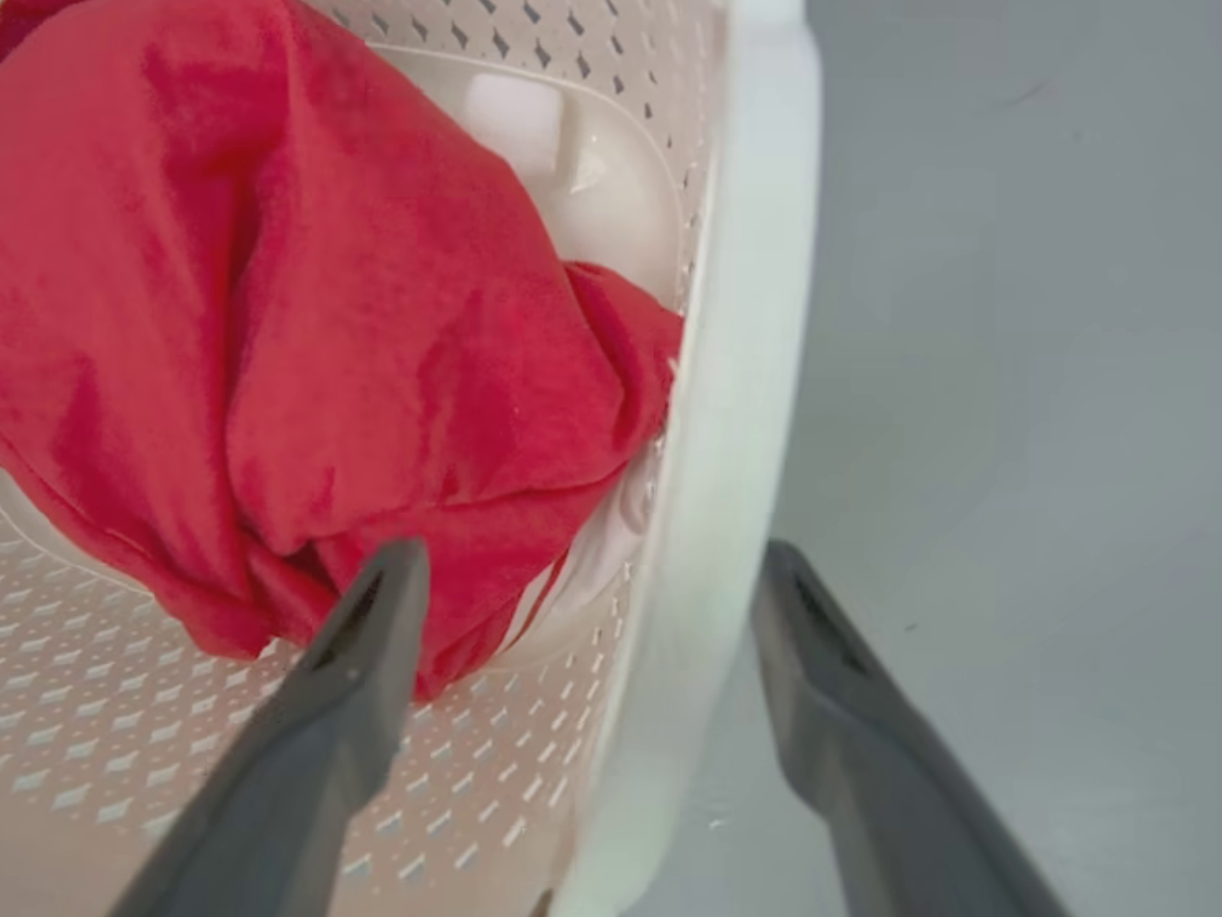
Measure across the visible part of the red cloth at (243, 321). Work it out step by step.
Actual span ≈ 14.5 cm
Endpoints: (71, 538), (423, 96)
Span in the image = √((423 - 71)² + (538 - 96)²) = 565 px
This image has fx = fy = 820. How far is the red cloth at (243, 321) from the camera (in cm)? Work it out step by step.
Distance = focal length · actual span / span in the image = 820 · 14.5 / 565 = 21.0 cm
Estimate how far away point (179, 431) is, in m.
0.21
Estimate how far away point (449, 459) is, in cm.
21.3
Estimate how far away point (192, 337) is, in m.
0.20
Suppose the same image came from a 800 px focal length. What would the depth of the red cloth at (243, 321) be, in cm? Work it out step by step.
Distance = focal length · actual span / span in the image = 800 · 14.5 / 565 = 20.5 cm
